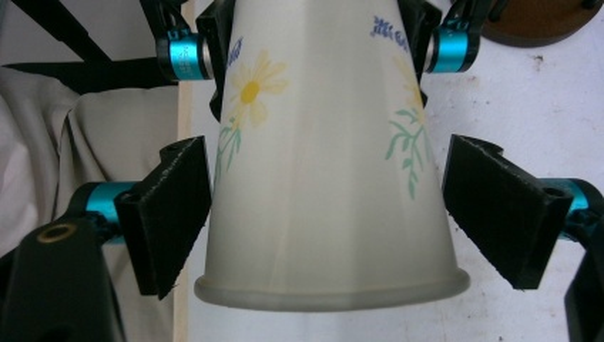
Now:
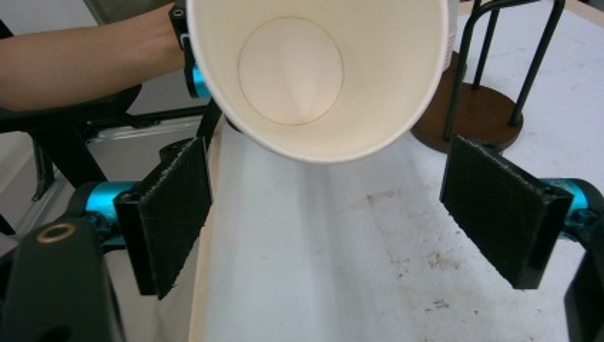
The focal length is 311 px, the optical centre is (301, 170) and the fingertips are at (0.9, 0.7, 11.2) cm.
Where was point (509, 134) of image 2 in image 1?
[579, 20]
